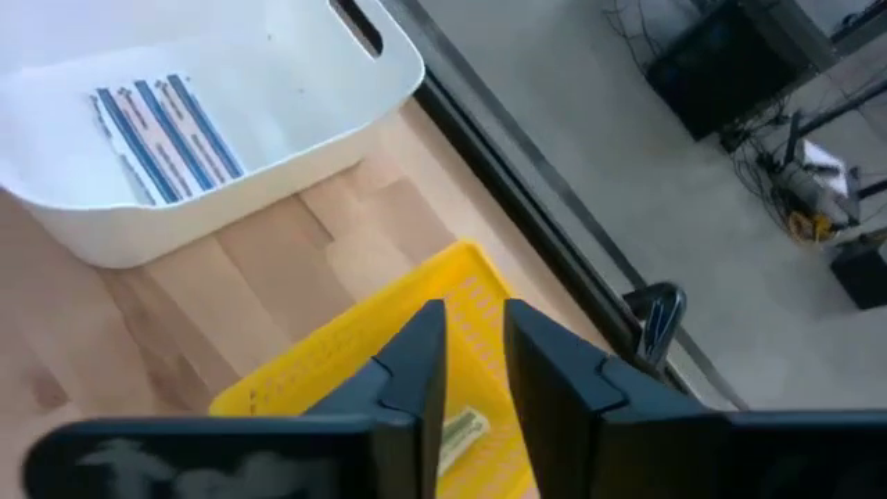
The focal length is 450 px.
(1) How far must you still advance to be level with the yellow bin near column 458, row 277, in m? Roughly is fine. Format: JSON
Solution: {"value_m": 0.14}
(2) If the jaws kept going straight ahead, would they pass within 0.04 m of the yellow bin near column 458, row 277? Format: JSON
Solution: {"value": false}
